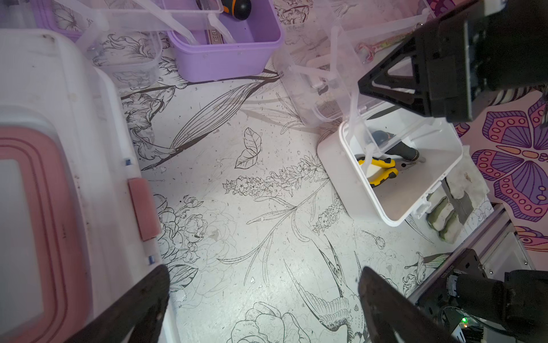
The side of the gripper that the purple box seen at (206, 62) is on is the left.
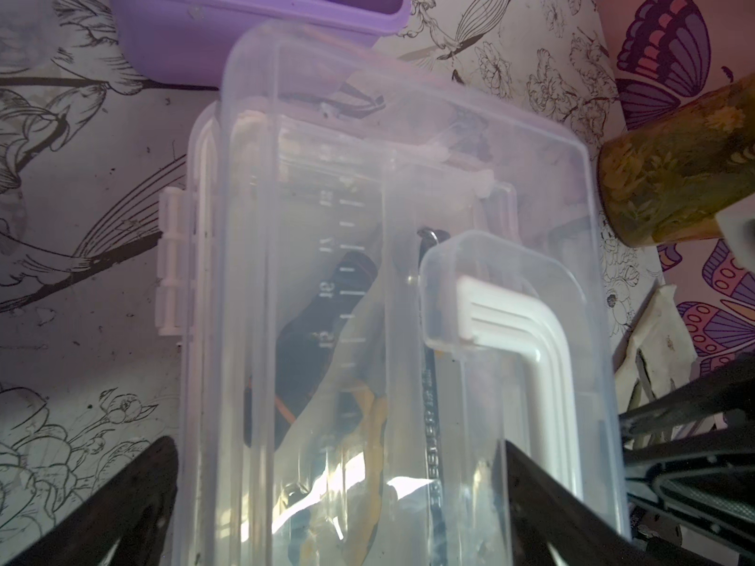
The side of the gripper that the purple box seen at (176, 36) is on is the left.
